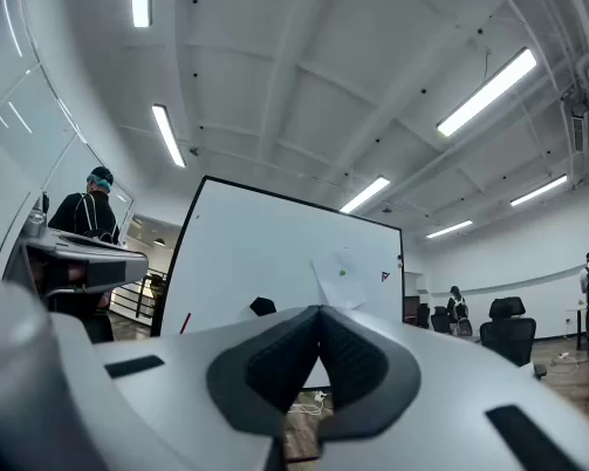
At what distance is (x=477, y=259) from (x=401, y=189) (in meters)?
2.971

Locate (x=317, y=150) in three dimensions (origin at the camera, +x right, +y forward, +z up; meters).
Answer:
(0.443, 3.262, 1.698)

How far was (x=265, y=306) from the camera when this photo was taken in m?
0.753

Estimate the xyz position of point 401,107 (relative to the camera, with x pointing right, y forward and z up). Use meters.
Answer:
(1.451, 1.812, 1.786)

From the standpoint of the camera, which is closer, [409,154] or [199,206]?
[199,206]

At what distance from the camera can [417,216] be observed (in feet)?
12.992

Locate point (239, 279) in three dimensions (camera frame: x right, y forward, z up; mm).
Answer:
(-247, 782, -197)

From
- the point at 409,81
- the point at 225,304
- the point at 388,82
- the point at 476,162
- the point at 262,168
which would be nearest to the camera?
the point at 225,304

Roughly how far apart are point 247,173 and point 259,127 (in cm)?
157.1

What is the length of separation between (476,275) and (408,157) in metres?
3.665

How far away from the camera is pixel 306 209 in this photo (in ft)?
3.140

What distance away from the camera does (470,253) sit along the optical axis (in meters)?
3.408

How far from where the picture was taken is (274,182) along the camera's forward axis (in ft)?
14.721

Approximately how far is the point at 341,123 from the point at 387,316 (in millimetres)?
2874

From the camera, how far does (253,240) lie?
2.774 feet

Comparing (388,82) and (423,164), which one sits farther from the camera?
(423,164)

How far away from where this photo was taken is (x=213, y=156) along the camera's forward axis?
3830 millimetres

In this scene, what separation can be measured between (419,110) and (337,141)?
1499 millimetres

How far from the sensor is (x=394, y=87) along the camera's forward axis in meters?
1.667

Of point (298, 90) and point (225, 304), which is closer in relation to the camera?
point (225, 304)

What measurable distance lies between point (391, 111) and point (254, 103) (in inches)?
85.22

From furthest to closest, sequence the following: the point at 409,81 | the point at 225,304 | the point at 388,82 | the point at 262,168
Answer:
the point at 262,168, the point at 388,82, the point at 409,81, the point at 225,304

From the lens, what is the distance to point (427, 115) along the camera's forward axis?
182.3 centimetres
